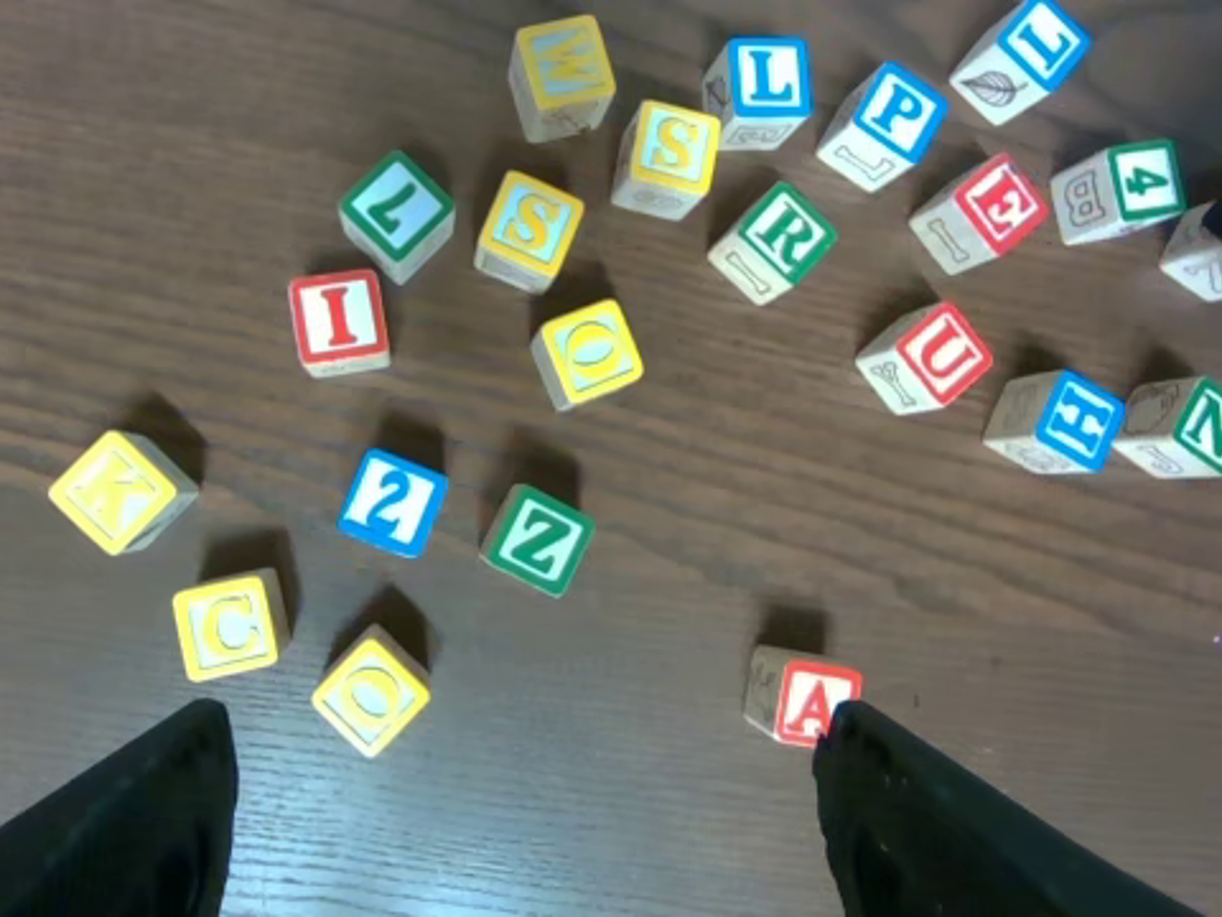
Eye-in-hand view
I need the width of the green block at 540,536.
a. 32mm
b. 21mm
a.

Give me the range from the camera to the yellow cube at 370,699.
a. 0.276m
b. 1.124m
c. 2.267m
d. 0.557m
a.

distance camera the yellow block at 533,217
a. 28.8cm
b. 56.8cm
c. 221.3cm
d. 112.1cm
a.

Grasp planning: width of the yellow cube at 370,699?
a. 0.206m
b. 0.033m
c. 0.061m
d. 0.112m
b.

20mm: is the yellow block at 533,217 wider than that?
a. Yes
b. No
a.

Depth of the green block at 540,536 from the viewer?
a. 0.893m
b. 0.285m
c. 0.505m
b.

